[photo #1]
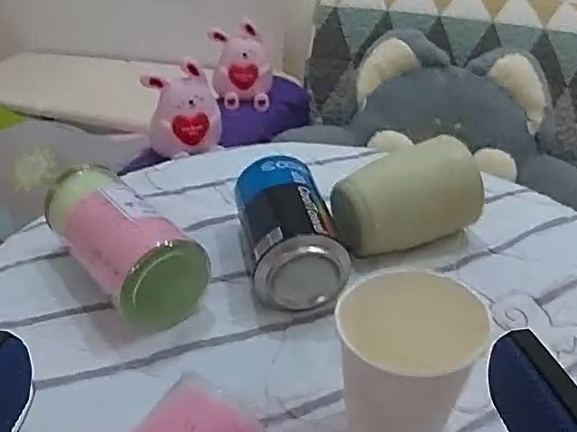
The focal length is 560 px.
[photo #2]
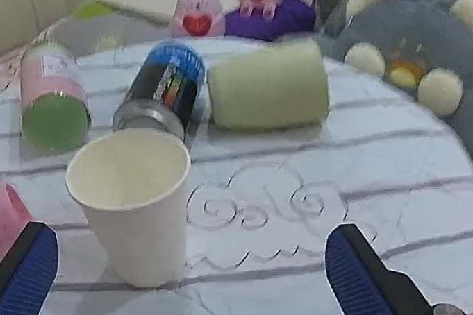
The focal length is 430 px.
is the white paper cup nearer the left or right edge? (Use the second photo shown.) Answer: Left
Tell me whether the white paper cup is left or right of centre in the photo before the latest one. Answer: Right
